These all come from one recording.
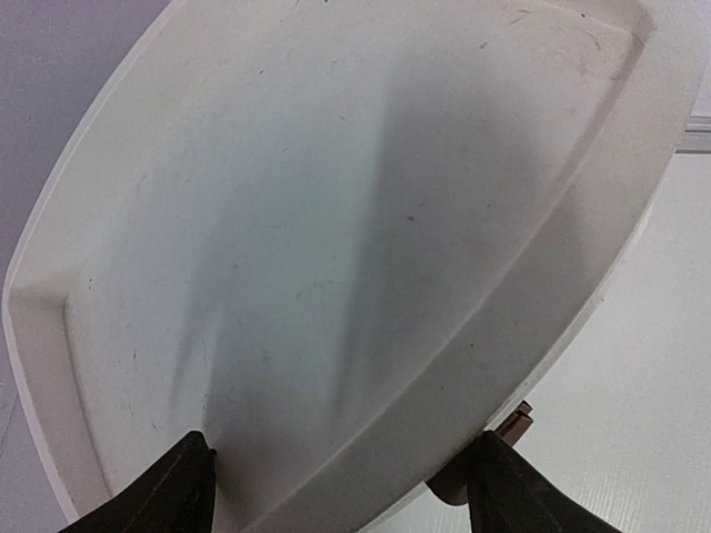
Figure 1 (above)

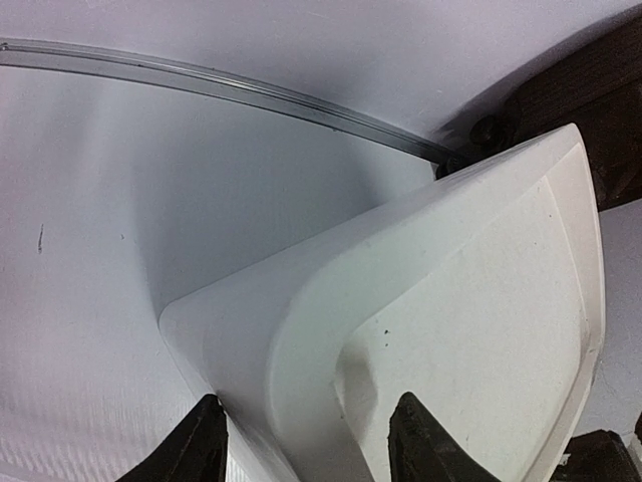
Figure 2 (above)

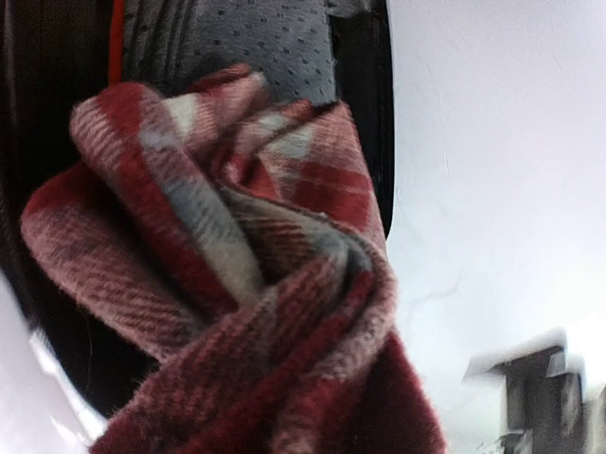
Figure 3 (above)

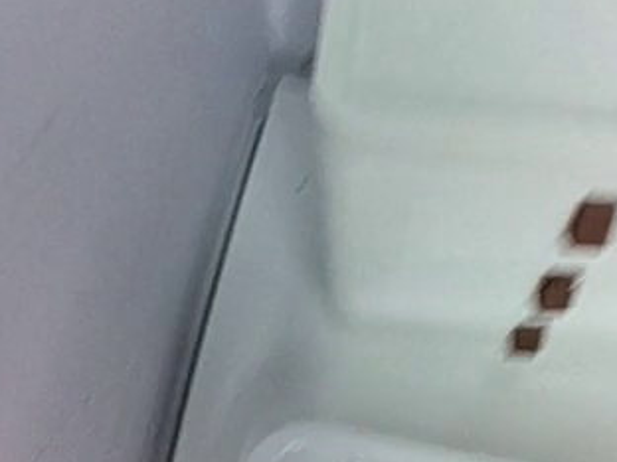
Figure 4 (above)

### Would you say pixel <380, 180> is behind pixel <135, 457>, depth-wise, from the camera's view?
no

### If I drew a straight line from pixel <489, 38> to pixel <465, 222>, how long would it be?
4.0 in

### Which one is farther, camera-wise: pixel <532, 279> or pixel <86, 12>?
pixel <532, 279>

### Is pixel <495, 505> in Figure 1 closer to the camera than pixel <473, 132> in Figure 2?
yes

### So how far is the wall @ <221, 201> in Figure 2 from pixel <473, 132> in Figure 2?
15.3 in

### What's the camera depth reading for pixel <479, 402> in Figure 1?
2.7 in

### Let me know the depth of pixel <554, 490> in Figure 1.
2.4 in

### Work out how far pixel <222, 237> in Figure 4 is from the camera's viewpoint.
22.7 in

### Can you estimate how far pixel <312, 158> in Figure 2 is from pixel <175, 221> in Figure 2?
7.2 in

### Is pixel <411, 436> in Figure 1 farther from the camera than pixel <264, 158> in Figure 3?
no

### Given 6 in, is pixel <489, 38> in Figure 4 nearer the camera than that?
no

